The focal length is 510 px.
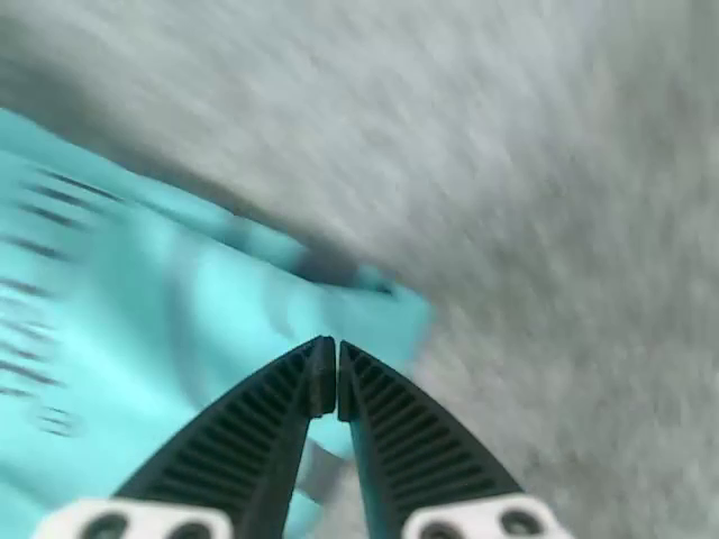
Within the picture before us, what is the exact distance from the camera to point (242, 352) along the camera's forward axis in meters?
0.15

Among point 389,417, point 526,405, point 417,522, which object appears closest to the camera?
point 417,522

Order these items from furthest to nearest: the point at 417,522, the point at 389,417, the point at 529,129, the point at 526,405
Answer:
the point at 526,405 → the point at 529,129 → the point at 389,417 → the point at 417,522

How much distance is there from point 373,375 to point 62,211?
0.10 metres

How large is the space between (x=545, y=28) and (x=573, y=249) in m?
0.06

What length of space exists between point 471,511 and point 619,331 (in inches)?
4.23

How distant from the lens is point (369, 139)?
5.47 inches

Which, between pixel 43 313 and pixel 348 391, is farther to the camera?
pixel 43 313

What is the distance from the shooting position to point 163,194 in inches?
5.45

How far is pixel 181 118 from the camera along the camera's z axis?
0.442 ft

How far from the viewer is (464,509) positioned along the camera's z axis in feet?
0.25

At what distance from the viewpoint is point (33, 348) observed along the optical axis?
0.15m

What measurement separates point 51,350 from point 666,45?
191 mm

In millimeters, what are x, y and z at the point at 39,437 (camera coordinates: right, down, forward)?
(-101, 51, 154)

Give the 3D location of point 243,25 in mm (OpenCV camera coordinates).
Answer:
(-32, -62, 129)

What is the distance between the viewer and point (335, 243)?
14.7 centimetres

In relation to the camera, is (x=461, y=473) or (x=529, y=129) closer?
(x=461, y=473)

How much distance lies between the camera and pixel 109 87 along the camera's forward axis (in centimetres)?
13.2

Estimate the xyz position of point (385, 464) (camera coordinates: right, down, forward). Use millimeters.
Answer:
(3, 34, 89)

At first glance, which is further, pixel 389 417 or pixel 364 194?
pixel 364 194

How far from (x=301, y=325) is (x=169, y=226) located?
0.149 ft

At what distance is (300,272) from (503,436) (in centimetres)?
8.7

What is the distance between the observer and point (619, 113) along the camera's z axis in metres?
0.14
